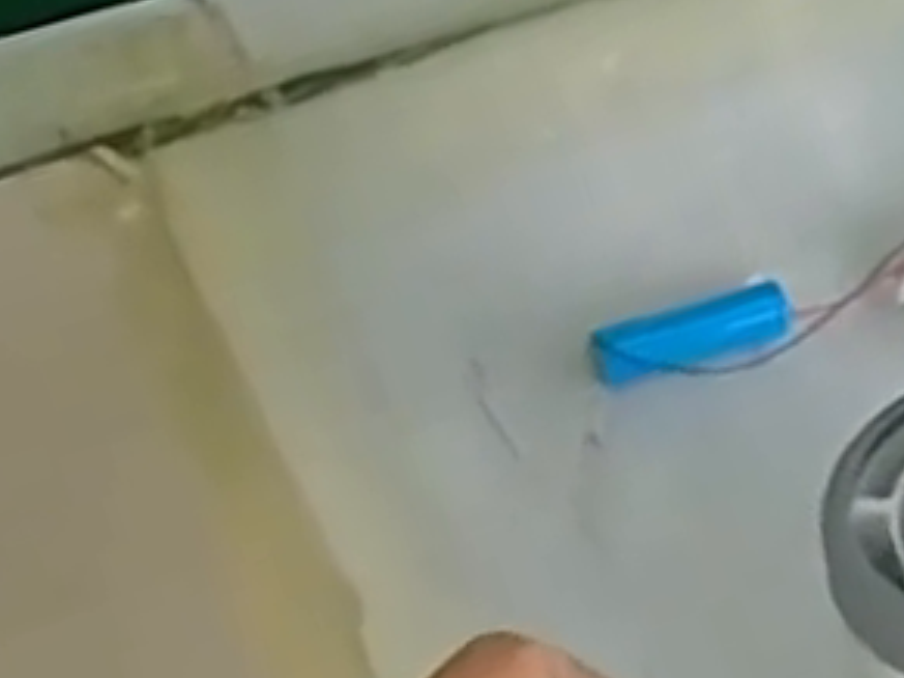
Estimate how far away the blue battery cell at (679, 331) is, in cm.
49.2
